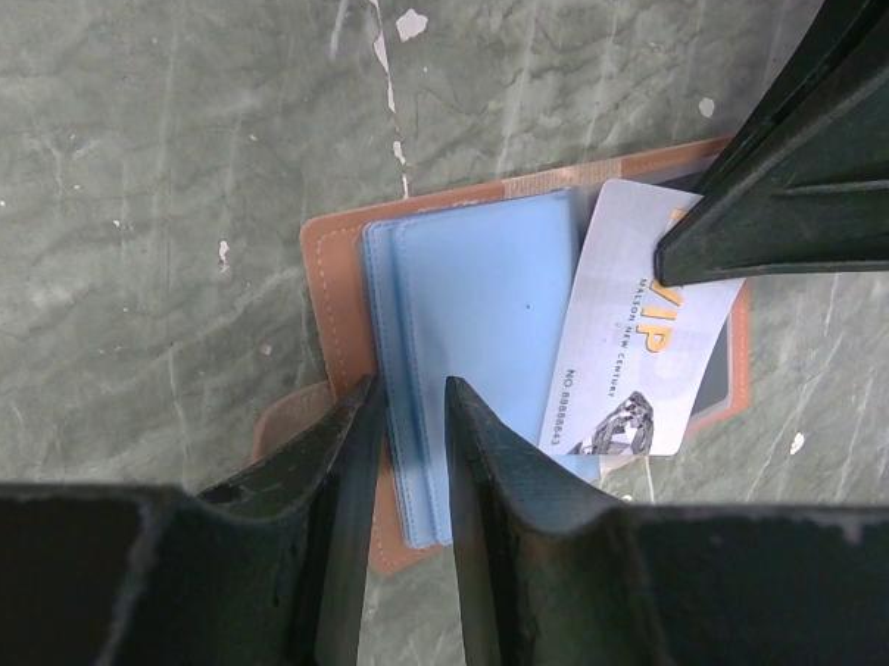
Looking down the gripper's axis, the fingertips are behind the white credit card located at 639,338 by 0.027 m.
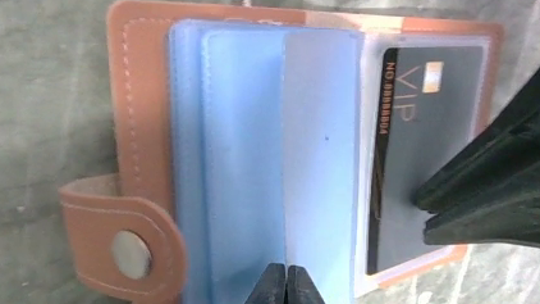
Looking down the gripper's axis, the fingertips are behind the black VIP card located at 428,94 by 0.073 m.
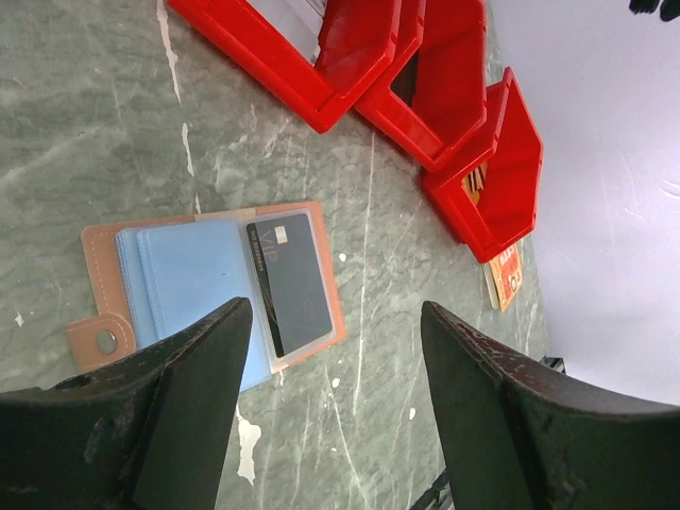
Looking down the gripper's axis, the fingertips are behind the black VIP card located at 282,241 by 0.100 m.
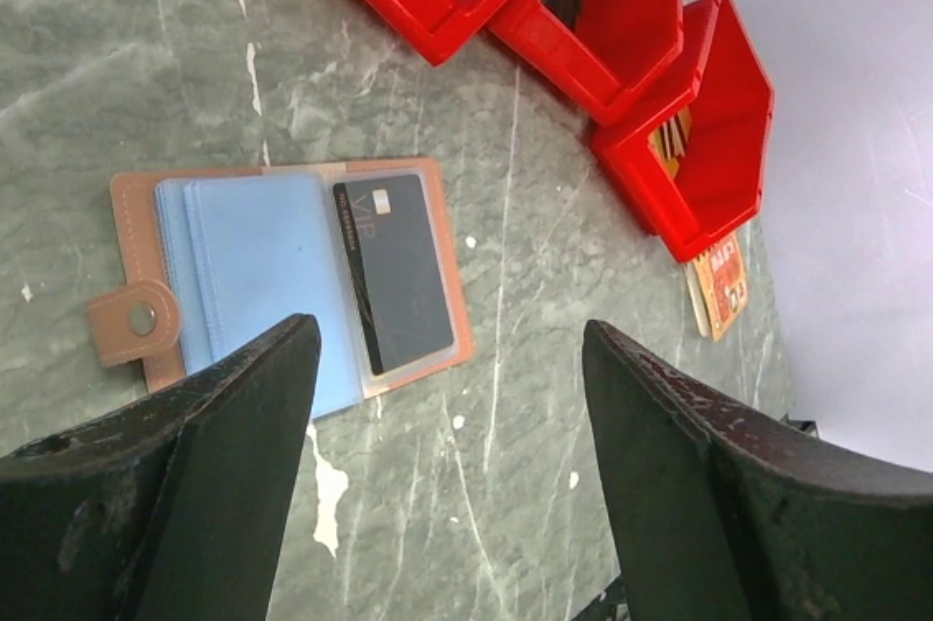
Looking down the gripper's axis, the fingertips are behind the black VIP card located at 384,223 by 0.118 m.
